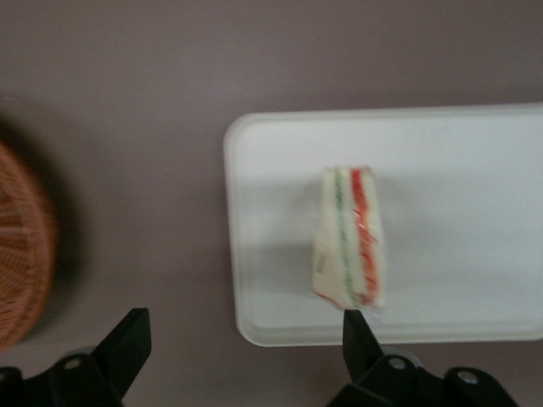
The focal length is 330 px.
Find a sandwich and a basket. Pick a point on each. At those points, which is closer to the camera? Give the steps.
Sandwich: at (350, 242), depth ≈ 29.4 cm
Basket: at (20, 254), depth ≈ 36.3 cm
Depths: 29.4 < 36.3
Closer to the camera: sandwich
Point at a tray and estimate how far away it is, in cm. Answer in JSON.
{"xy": [459, 170], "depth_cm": 35.1}
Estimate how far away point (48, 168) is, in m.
0.356
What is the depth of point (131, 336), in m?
0.128
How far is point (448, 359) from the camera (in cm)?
40.5
